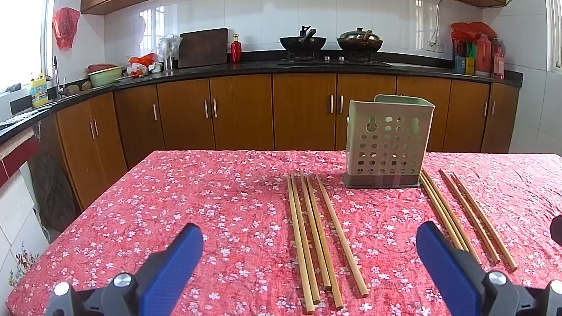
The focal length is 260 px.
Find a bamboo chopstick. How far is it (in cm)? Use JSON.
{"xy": [364, 291], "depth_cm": 21.7}
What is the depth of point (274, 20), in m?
1.799
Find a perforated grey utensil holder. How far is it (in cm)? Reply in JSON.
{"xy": [387, 129], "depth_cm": 37.4}
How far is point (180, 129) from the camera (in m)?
1.492
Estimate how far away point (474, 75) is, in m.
1.593
